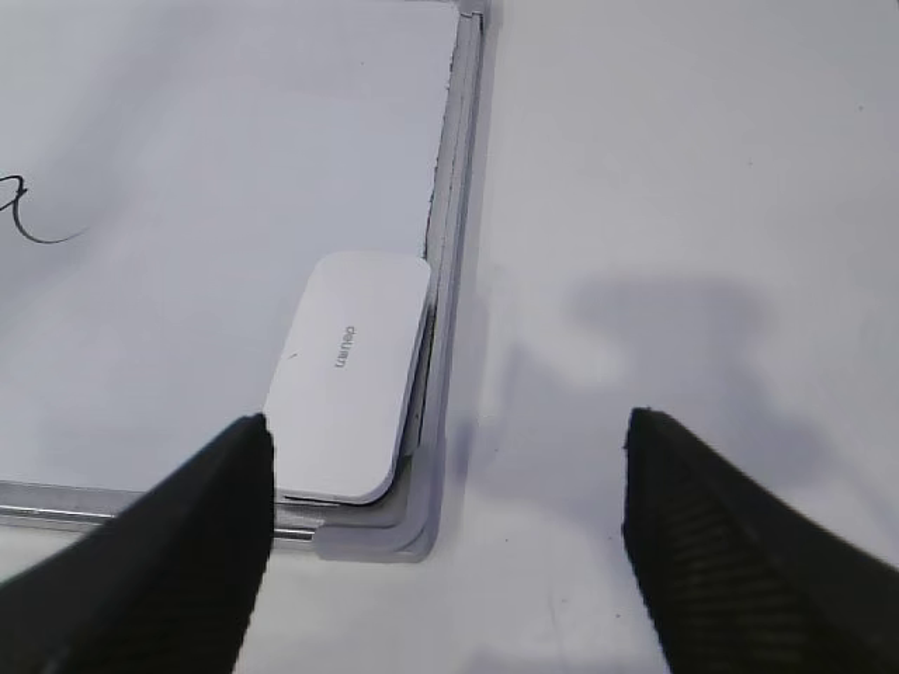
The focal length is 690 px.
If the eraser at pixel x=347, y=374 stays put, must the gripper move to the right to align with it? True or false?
false
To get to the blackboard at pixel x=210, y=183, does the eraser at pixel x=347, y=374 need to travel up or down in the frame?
up
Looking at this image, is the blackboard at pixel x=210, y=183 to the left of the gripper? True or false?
true
